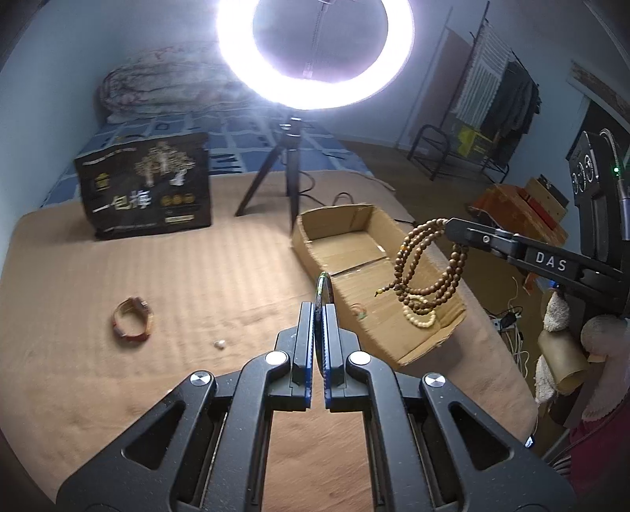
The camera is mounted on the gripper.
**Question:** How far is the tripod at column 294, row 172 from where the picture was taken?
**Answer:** Roughly 14.6 in.

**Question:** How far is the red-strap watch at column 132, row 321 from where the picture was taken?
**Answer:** Roughly 9.5 in.

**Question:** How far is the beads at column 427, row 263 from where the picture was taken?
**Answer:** Roughly 14.5 in.

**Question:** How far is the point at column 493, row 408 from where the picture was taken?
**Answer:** Roughly 10.0 in.

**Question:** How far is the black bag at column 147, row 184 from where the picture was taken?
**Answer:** Roughly 12.1 in.

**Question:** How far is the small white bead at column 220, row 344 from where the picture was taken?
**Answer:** Roughly 10.2 in.

